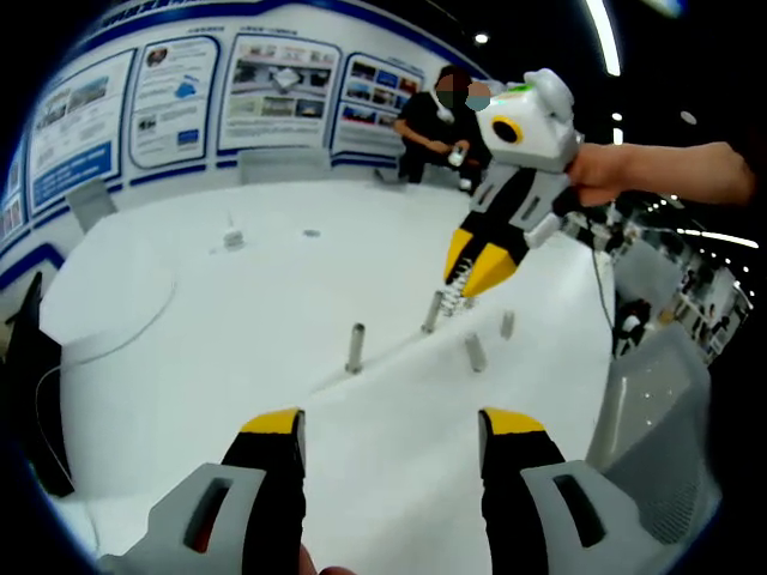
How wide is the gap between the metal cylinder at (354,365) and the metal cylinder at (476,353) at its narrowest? 0.13 m
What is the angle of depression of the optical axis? 32 deg
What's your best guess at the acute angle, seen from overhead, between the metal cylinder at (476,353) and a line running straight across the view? 89 deg
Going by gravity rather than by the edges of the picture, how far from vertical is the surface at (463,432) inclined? 90 deg
